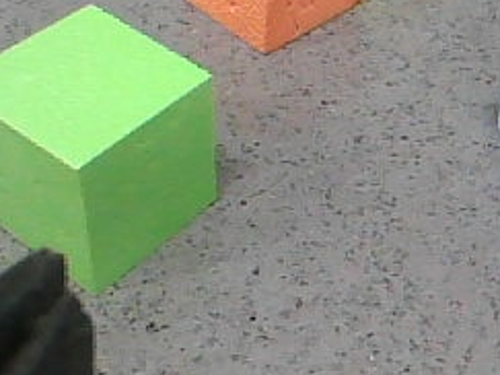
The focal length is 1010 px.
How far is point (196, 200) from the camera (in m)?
0.370
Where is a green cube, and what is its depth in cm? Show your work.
Position in the image: (85, 120)
Edges: (16, 43), (171, 236)
Apparent span = √((171 - 16)² + (236 - 43)²) = 248 px
Real span ≈ 8.5 cm
Depth = focal length × real span / apparent span = 1010 × 8.5 / 248 = 34.6 cm
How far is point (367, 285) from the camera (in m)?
0.359
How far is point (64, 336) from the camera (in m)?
0.102
